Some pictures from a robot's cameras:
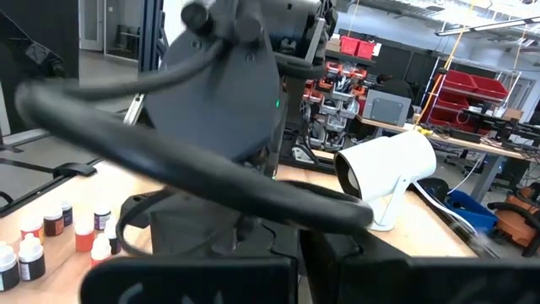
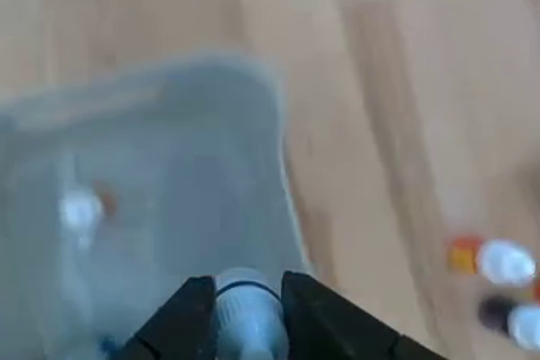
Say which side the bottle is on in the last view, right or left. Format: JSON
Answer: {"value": "right"}
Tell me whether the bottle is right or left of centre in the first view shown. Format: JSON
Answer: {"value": "left"}
